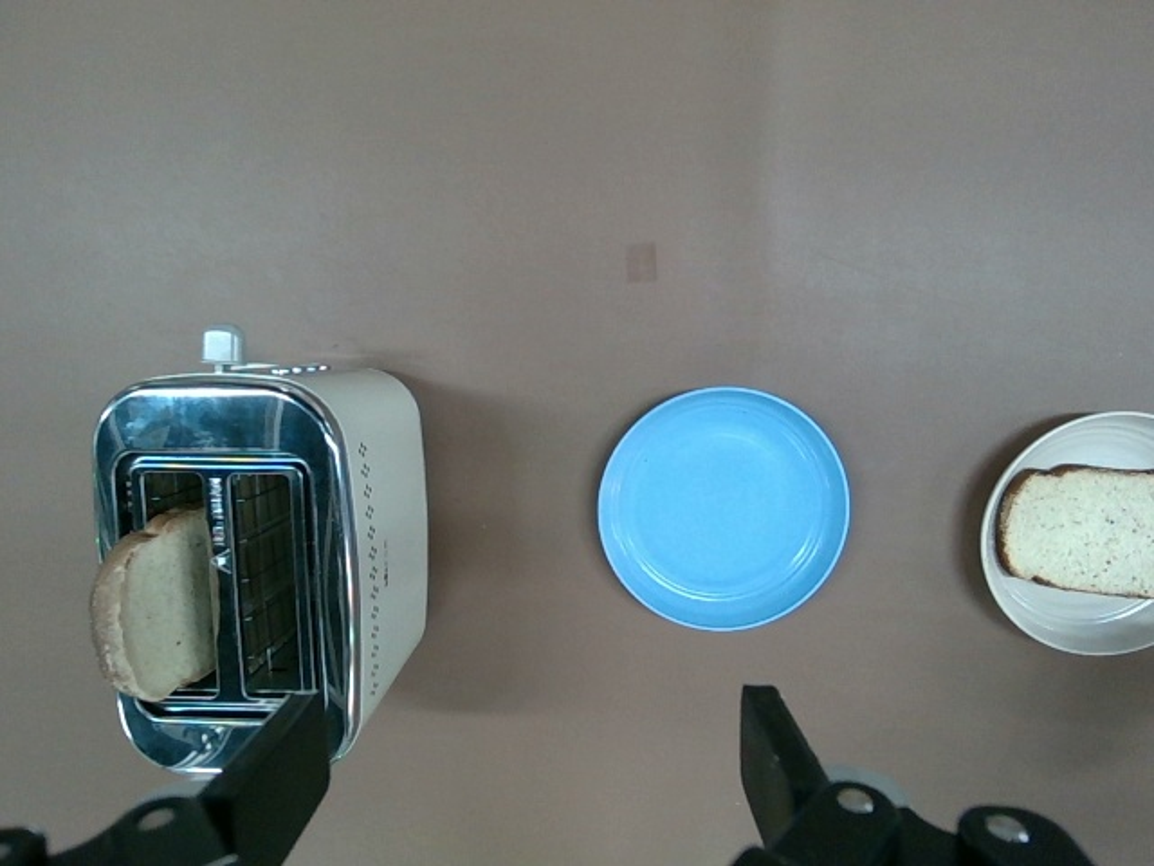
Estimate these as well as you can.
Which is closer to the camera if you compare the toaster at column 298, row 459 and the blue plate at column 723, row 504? That would be the toaster.
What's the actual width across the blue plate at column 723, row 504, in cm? I'd say 19.8 centimeters.
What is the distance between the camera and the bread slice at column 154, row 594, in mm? Around 391 millimeters.
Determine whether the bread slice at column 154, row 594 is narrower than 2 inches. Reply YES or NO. NO.
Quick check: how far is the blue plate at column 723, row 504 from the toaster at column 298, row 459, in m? My estimate is 0.328 meters.
